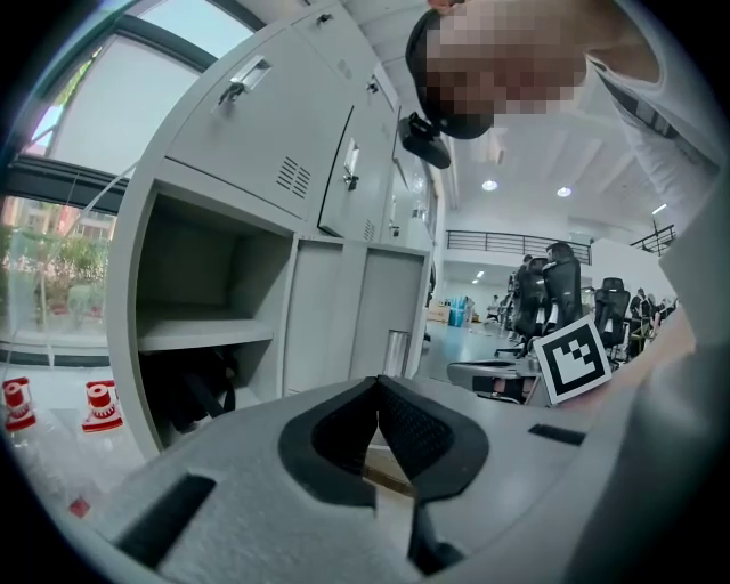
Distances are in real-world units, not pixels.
Q: Could you work out the distance between point (319, 155) and point (310, 178)?
A: 2.5 inches
Q: Could you work out the distance between point (398, 368) and point (217, 224)?
A: 19.4 inches
Q: Could you work out the distance between point (455, 144) and point (391, 196)?
A: 205.2 inches
Q: Tell me the distance from the viewpoint to point (319, 155).
A: 12.2 inches
Q: Say the depth of point (391, 196).
A: 24.2 inches
Q: How far does the camera sit from point (398, 368)?
A: 12.0 inches
Q: How far is point (310, 178) from where the picture was taken?
A: 12.0 inches
Q: Please report the distance between the lens and point (217, 224).
A: 11.7 inches
